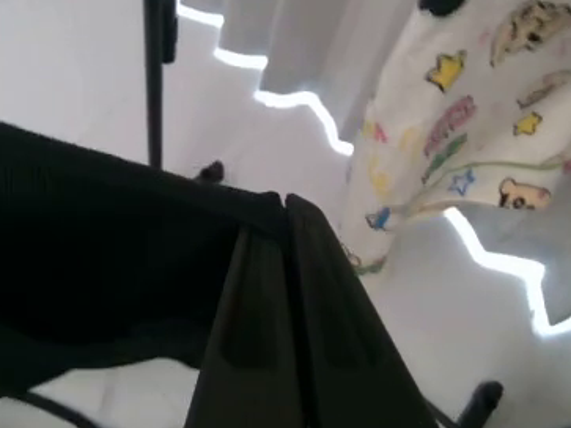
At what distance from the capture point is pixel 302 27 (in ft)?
4.565

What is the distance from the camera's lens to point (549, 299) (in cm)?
120.3

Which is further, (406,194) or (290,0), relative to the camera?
(290,0)

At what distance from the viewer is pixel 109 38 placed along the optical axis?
1.351 metres

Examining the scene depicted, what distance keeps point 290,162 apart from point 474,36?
918 millimetres

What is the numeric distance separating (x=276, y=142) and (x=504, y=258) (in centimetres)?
60.0

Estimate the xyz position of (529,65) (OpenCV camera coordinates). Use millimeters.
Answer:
(169, -104, 375)

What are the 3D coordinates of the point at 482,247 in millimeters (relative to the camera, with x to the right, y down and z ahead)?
(454, 79, 1237)

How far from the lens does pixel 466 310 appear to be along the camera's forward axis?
1.140m

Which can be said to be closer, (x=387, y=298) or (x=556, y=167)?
(x=556, y=167)

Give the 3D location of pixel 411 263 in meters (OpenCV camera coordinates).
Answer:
(0.278, 0.111, 1.175)

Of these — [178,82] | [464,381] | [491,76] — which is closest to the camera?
[491,76]

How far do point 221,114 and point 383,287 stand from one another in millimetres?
577

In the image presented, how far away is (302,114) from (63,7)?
73.5 cm

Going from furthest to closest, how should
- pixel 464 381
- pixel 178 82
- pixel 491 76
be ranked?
pixel 178 82 → pixel 464 381 → pixel 491 76

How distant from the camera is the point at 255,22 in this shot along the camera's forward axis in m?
1.478

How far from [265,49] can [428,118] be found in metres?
1.157

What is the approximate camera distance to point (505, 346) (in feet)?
3.657

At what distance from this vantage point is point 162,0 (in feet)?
2.098

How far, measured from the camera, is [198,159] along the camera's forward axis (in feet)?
3.946

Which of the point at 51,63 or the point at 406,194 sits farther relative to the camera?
the point at 51,63

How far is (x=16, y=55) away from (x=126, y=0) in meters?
0.357

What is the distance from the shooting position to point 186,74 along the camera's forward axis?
133.4cm
